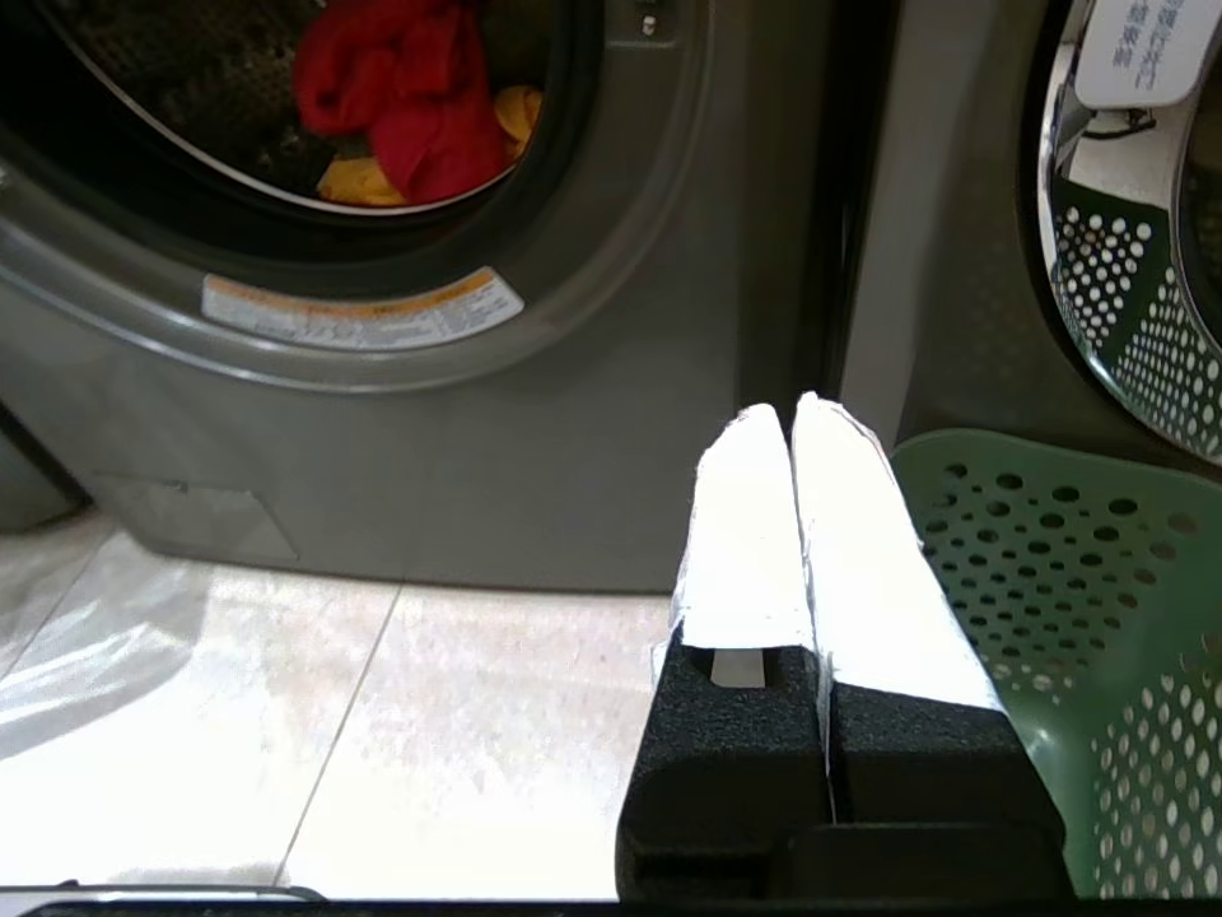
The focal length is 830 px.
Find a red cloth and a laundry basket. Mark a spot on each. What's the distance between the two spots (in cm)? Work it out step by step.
Red cloth: pixel (391, 80), depth ~ 66.4 cm
Laundry basket: pixel (1127, 583), depth ~ 61.1 cm
Offset in the image plane ~ 69.5 cm
Depth offset = 66.4 - 61.1 = 5.3 cm
Straight-line distance = sqrt(offset in the image plane**2 + depth offset**2) = sqrt(69.5**2 + 5.3**2) = 69.7 cm
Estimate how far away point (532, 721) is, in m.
0.745
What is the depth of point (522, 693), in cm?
76.1
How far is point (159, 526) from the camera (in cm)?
79.4
